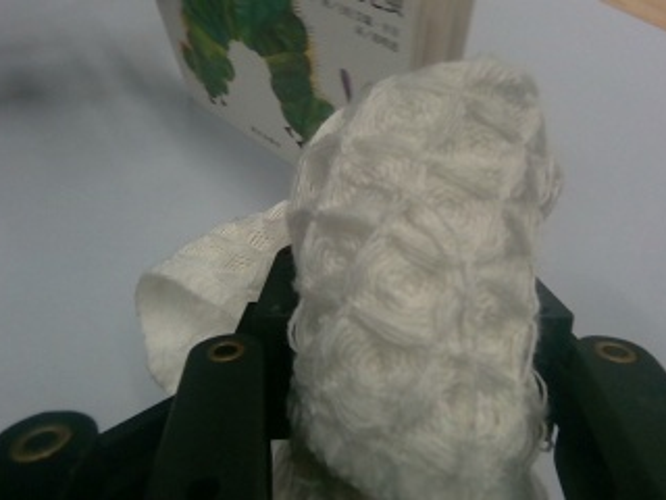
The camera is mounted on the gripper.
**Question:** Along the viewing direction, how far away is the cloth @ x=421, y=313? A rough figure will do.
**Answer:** 7 cm

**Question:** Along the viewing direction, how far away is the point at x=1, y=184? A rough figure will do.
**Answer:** 28 cm

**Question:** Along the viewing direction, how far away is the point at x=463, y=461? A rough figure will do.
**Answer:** 6 cm

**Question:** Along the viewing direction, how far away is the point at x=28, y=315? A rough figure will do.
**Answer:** 23 cm

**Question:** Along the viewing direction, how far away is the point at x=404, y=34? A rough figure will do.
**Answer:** 16 cm

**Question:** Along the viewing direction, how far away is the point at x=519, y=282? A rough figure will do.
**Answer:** 7 cm

